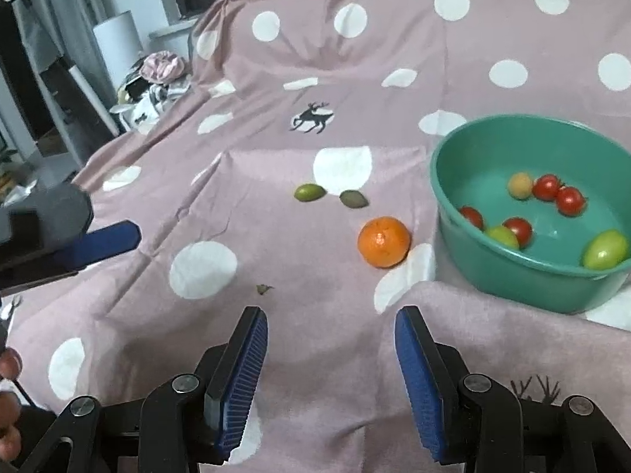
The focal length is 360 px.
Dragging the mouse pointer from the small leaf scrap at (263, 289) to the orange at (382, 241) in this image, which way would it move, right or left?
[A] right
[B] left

A

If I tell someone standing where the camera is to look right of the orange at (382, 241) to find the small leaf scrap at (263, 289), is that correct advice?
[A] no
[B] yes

A

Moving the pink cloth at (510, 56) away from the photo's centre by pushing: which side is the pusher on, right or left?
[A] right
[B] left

B

